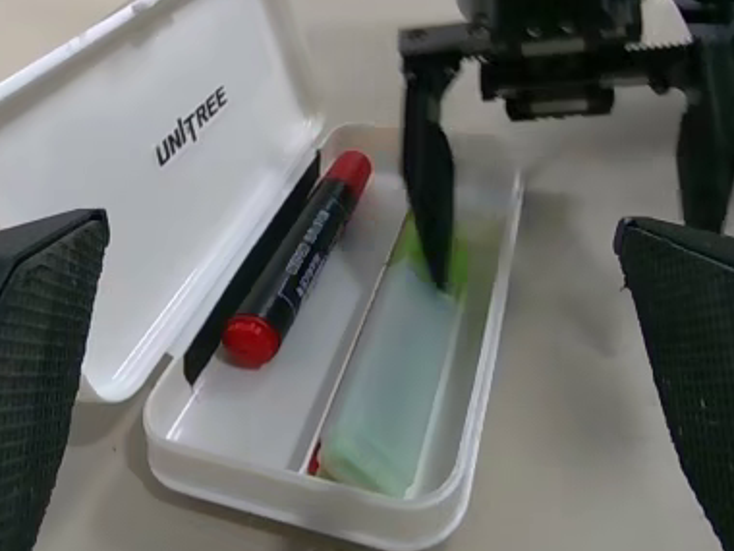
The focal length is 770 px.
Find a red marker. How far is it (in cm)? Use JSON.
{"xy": [263, 319], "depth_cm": 21.4}
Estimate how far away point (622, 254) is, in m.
0.105
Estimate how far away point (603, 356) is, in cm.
23.8
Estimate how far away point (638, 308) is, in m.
0.101
